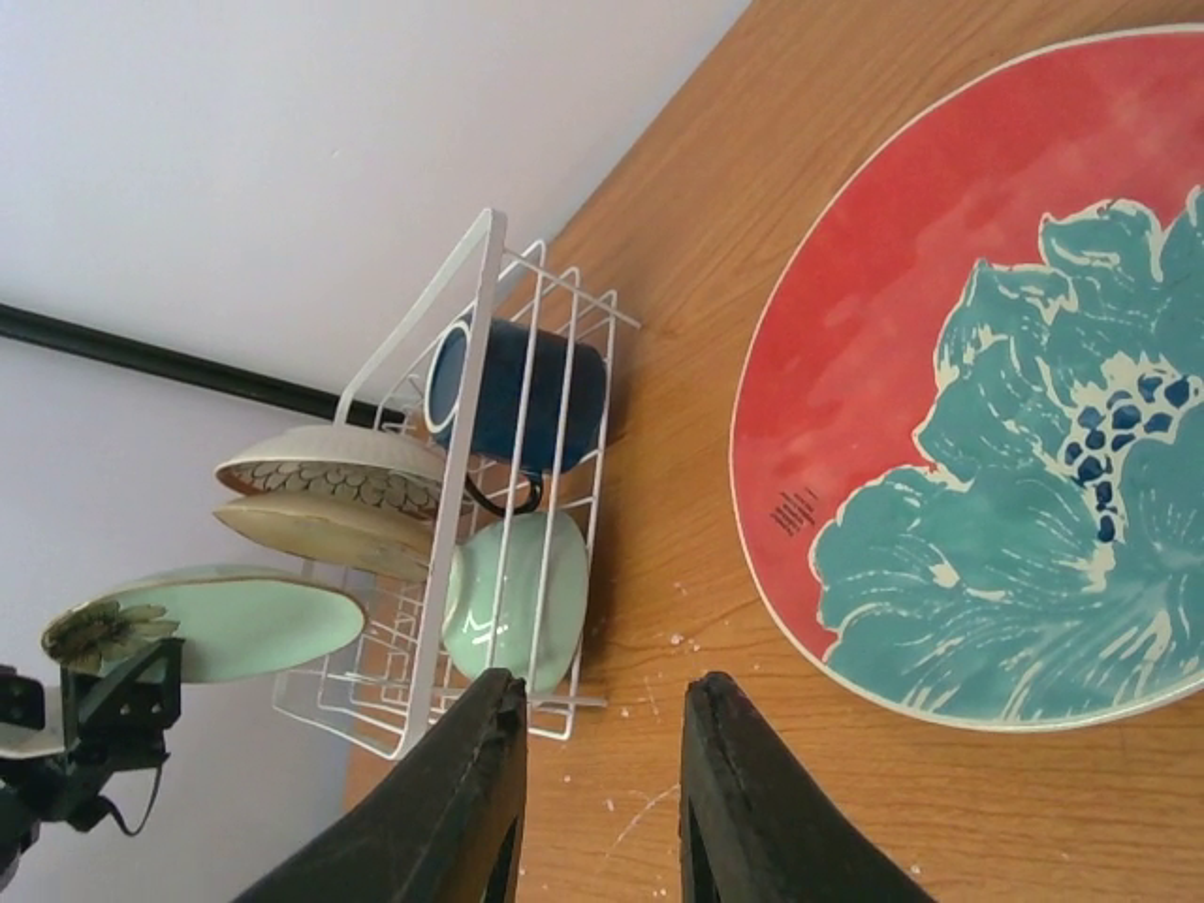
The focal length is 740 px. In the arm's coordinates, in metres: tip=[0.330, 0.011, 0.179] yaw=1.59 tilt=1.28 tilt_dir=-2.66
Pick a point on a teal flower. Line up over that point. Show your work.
Teal flower: pixel (1013, 582)
Where the gripper would land: (1195, 779)
Gap right in the image ~ -0.026 m
Gap up in the image ~ 0.057 m
Image right, in the arm's axes = (cos(yaw), sin(yaw)) = (cos(1.59), sin(1.59)) = (-0.019, 1.000)
Image up, in the arm's axes = (-sin(yaw), cos(yaw)) = (-1.000, -0.019)
Move = gap right * image right + gap up * image up = -0.026 * (-0.019, 1.000) + 0.057 * (-1.000, -0.019) = (-0.057, -0.027) m
New position = tip + move = (0.330, 0.011) + (-0.057, -0.027) = (0.273, -0.016) m
Distance to move = sqrt((-0.057)**2 + (-0.027)**2) = 0.063 m
Lined up before the move (within 0.02 m)? 0.063 >= 0.02, so no
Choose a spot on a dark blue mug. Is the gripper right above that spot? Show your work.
Dark blue mug: pixel (495, 427)
Where the gripper would land: (1195, 779)
Gap right in the image ~ -0.252 m
Gap up in the image ~ 0.209 m
Image right, in the arm's axes = (cos(yaw), sin(yaw)) = (cos(1.59), sin(1.59)) = (-0.019, 1.000)
Image up, in the arm's axes = (-sin(yaw), cos(yaw)) = (-1.000, -0.019)
Move = gap right * image right + gap up * image up = -0.252 * (-0.019, 1.000) + 0.209 * (-1.000, -0.019) = (-0.204, -0.256) m
New position = tip + move = (0.330, 0.011) + (-0.204, -0.256) = (0.126, -0.245) m
Distance to move = sqrt((-0.204)**2 + (-0.256)**2) = 0.327 m
Lined up (within 0.02 m)? 0.327 >= 0.02, so no
